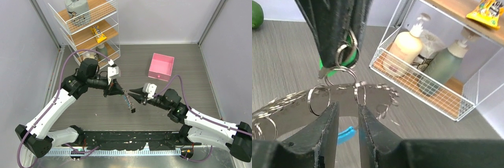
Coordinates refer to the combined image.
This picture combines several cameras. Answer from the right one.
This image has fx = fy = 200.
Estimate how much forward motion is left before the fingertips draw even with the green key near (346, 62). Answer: Along the gripper's pointing direction, the green key near (346, 62) lies ahead of the fingertips by 1.7 centimetres.
